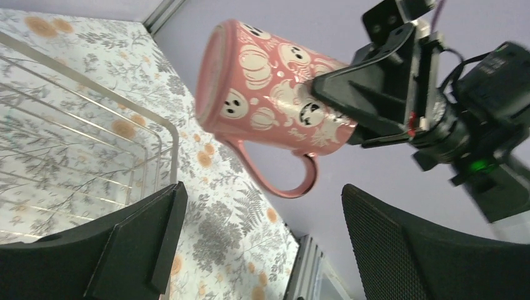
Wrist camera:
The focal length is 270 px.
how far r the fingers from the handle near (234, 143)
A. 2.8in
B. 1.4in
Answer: A.
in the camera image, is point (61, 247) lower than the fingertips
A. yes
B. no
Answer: A.
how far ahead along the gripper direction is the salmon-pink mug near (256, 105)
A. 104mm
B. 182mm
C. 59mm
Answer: C.
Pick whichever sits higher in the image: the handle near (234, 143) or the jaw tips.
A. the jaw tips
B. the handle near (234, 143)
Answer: B.
